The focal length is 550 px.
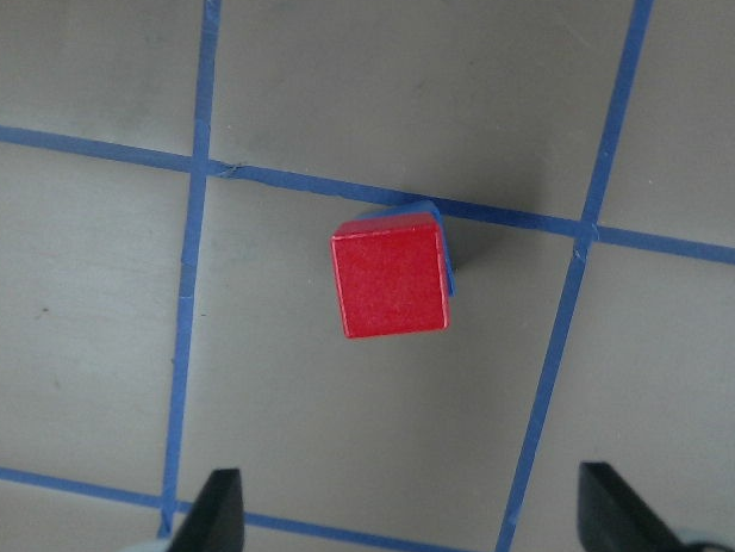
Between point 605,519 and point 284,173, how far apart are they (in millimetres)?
262

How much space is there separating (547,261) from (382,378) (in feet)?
0.42

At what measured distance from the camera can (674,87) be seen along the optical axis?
1.030ft

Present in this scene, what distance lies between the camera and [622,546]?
0.393 ft

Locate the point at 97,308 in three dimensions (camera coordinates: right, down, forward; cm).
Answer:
(-17.7, 2.1, 36.3)

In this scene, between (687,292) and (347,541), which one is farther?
(347,541)

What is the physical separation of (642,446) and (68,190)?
1.328 feet

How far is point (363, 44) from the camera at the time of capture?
0.32 m

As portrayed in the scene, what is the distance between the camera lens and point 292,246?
1.137 feet

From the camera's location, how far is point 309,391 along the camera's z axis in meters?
0.37

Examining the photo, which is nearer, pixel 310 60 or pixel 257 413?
pixel 310 60

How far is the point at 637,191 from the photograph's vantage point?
0.33 m

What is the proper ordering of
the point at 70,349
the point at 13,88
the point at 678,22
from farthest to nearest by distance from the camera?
the point at 70,349 → the point at 13,88 → the point at 678,22

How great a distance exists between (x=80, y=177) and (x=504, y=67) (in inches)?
10.40

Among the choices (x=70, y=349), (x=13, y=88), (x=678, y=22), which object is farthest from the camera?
(x=70, y=349)

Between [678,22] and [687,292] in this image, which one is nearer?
[678,22]

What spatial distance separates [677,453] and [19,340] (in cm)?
44.5

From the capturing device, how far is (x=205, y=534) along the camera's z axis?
114 millimetres

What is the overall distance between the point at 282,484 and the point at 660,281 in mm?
281

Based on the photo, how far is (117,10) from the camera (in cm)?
32.0

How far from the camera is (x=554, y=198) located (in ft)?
1.09

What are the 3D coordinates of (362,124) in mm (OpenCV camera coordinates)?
(-3, -89, 328)

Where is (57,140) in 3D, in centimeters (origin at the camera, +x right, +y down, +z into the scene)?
(-19.0, -8.3, 33.9)
